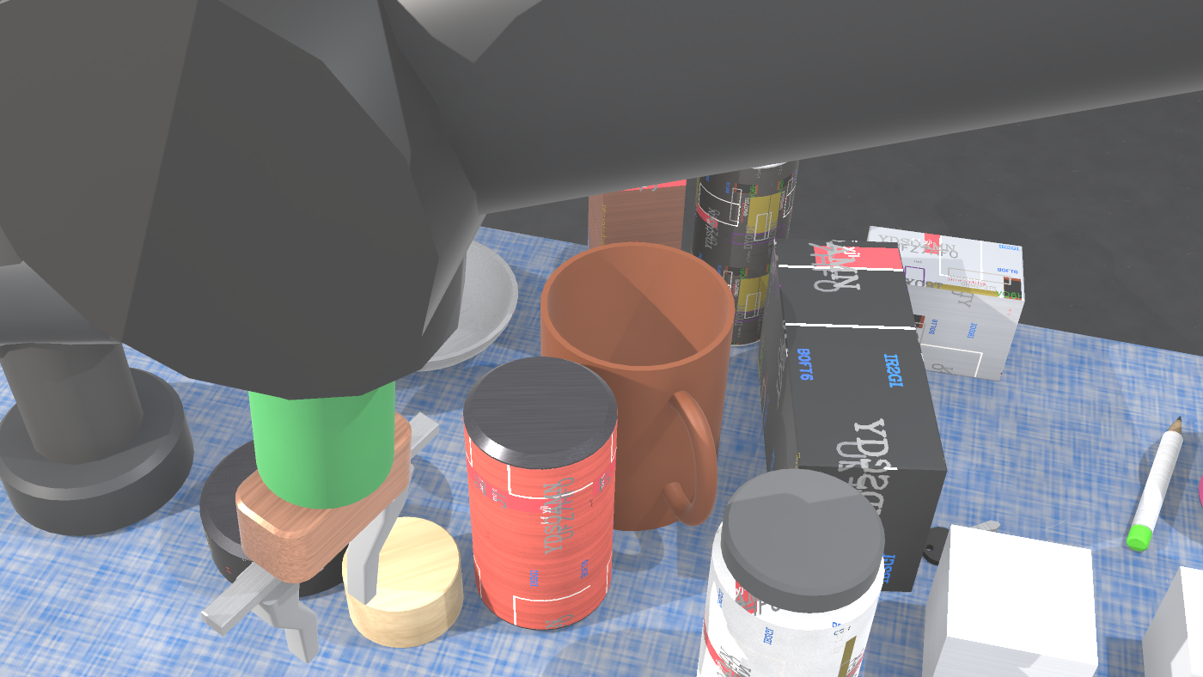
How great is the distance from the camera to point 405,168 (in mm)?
239

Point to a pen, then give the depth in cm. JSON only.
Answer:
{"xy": [1156, 488], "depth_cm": 68.3}

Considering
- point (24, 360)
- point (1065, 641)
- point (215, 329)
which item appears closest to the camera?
point (215, 329)

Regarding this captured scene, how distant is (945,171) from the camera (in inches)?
95.45

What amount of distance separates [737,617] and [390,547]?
0.184m

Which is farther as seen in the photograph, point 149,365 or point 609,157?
point 149,365

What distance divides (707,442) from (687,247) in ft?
5.478

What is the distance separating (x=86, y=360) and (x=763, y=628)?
0.333m

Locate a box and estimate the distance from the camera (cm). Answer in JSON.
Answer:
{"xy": [852, 386], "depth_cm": 61.9}

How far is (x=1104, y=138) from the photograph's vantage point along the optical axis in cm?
251.2

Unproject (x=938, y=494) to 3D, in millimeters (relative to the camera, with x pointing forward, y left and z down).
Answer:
(594, -151, 70)

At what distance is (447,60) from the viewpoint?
24.4 cm

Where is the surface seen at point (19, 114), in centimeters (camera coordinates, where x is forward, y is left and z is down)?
(25.4, 11.2, -4.3)

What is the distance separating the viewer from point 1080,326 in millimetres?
2119

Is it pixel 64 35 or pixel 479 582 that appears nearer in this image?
pixel 64 35

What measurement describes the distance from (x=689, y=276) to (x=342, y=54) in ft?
1.428

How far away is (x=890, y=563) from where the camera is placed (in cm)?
62.9

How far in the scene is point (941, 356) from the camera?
0.748 meters

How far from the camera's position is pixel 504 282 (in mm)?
774
